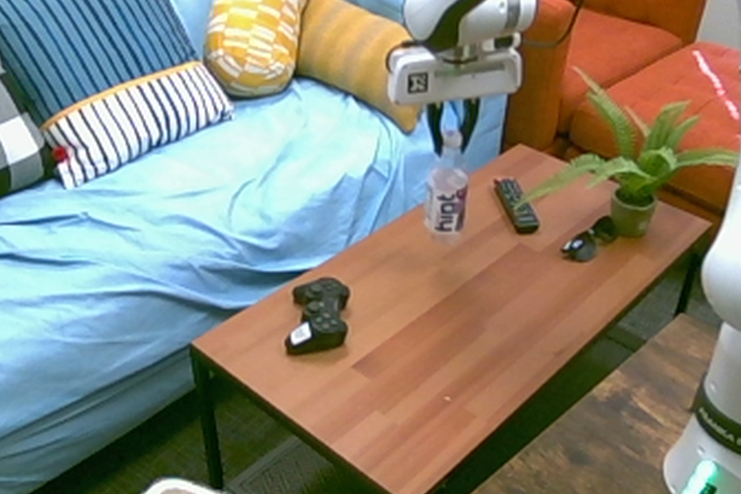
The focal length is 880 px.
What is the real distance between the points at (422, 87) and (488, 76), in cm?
10.1
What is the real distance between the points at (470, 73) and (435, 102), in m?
0.066
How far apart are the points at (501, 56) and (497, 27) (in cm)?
16.2
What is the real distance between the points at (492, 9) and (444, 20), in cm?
7.5
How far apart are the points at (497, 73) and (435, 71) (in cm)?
9.6
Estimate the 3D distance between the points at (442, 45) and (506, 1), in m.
0.099
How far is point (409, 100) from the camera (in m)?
1.270
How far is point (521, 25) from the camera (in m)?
1.128
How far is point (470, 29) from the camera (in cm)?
108.5
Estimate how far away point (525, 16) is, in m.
1.117
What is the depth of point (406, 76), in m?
1.247
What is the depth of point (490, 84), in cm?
129.1
